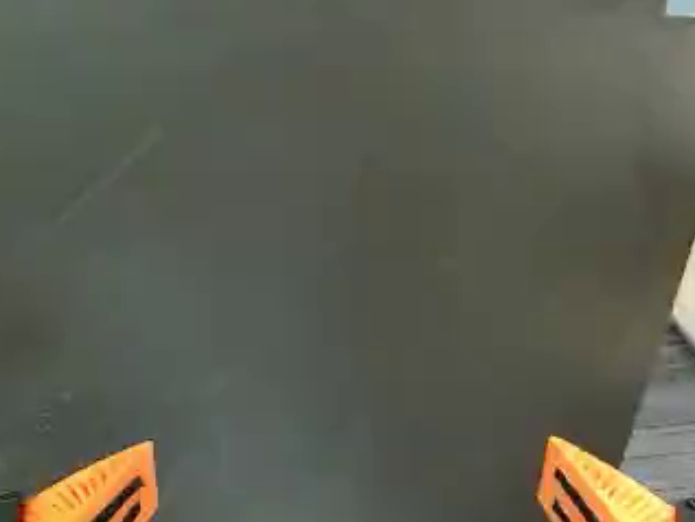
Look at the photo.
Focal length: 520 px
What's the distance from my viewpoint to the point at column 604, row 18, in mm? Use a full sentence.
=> The distance between the lens and the point at column 604, row 18 is 324 mm.
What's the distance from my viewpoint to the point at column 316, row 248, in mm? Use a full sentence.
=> The distance between the lens and the point at column 316, row 248 is 256 mm.
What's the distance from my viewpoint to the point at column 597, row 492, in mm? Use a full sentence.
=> The distance between the lens and the point at column 597, row 492 is 141 mm.
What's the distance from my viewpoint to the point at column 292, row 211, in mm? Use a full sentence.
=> The distance between the lens and the point at column 292, row 211 is 240 mm.
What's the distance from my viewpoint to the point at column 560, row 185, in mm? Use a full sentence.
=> The distance between the lens and the point at column 560, row 185 is 361 mm.
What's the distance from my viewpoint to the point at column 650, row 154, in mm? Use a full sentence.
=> The distance between the lens and the point at column 650, row 154 is 419 mm.
